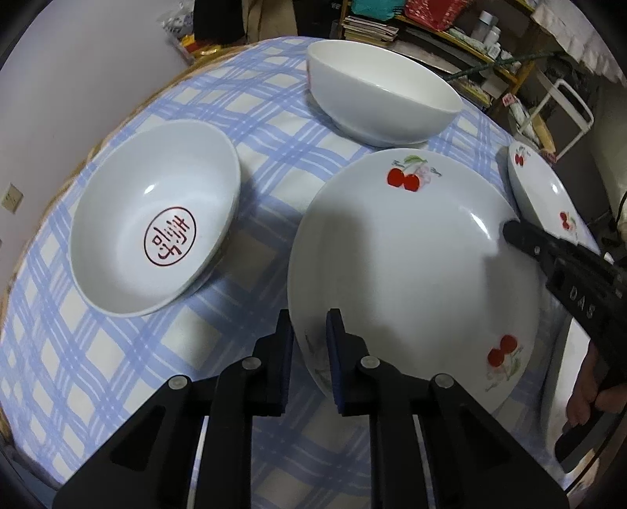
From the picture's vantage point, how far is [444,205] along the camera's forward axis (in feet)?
0.528

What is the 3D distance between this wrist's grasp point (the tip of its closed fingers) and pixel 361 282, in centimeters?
3.7

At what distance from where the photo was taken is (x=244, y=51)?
0.885 ft

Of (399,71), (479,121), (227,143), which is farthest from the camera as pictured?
(479,121)

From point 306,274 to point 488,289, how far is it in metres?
0.138

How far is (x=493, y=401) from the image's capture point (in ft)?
0.347

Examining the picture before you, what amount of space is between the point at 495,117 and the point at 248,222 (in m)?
1.051

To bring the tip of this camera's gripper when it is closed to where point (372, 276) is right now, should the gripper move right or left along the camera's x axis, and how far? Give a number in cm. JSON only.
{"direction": "right", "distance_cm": 3.8}

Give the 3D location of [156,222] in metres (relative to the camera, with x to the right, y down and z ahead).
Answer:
(-0.104, -0.021, 0.138)

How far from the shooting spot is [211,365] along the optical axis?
0.396ft

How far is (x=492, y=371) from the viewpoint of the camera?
0.119 m

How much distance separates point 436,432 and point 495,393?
0.118 m

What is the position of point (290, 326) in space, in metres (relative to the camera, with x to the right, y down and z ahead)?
(-0.009, 0.032, 0.104)

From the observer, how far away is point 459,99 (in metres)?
0.145

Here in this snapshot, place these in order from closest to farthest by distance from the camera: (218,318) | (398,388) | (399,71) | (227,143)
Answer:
(398,388), (227,143), (218,318), (399,71)

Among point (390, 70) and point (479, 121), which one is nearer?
point (390, 70)

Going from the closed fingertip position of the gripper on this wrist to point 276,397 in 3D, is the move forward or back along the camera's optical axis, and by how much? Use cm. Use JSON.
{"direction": "back", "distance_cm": 6.5}

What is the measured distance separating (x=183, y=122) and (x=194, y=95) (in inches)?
5.88

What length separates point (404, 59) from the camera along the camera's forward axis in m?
0.174

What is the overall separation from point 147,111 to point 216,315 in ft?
0.854

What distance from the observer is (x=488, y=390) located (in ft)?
0.373

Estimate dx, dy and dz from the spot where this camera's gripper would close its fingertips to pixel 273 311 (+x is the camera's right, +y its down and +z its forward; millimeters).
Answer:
(-21, -3, 3)

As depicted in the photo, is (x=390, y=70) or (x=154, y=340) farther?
(x=390, y=70)

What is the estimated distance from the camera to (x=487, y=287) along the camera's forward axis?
14.4 cm

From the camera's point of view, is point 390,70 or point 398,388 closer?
point 398,388

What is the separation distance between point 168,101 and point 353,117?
222 millimetres

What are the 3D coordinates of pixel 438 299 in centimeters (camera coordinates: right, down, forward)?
(8.4, 3.0, 14.2)
